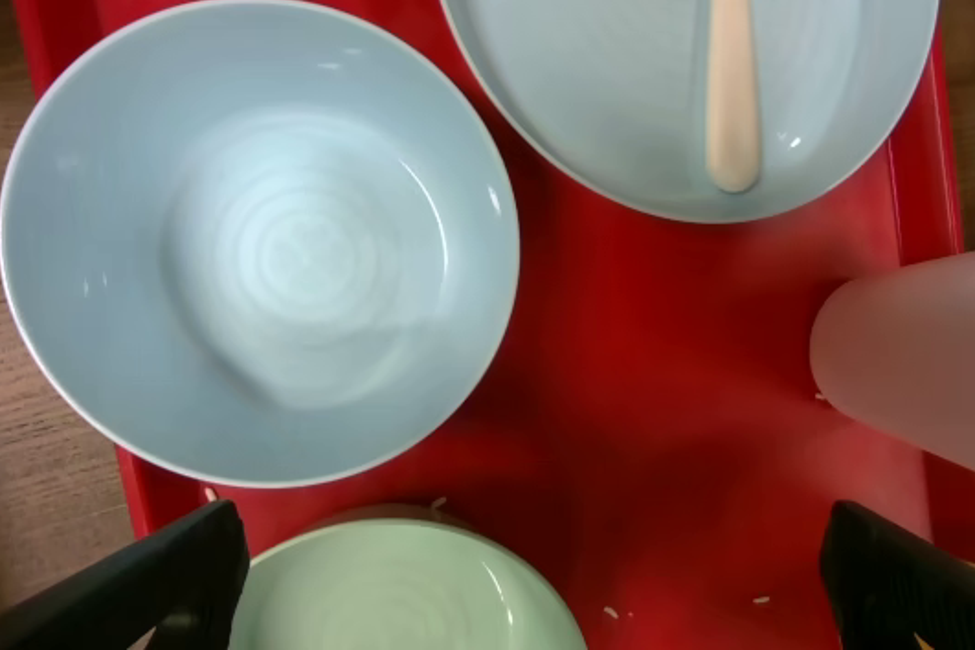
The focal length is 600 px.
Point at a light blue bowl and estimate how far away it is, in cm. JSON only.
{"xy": [257, 219], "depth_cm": 18.5}
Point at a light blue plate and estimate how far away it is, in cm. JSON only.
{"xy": [584, 59], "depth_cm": 20.4}
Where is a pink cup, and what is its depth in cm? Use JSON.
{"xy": [968, 346], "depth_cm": 15.0}
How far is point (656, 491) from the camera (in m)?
0.22
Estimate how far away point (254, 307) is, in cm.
18.6
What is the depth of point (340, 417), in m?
0.18
